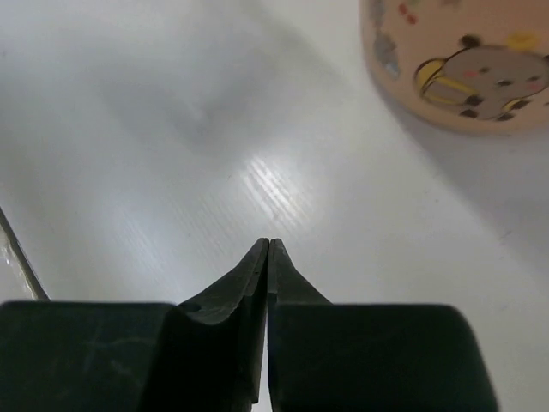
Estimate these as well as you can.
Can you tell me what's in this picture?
A dark gripper with its tips together is over a shiny white surface, with part of a peach-coloured object decorated with a cartoon animal at the top right.
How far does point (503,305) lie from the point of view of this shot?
0.250m
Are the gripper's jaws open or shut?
Shut, with the tips together
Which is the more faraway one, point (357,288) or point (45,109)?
point (45,109)
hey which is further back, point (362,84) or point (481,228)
point (362,84)
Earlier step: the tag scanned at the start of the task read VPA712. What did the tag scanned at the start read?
VPA712
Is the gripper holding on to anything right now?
No, there is nothing visible between its fingers.
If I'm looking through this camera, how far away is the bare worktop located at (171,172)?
0.310m
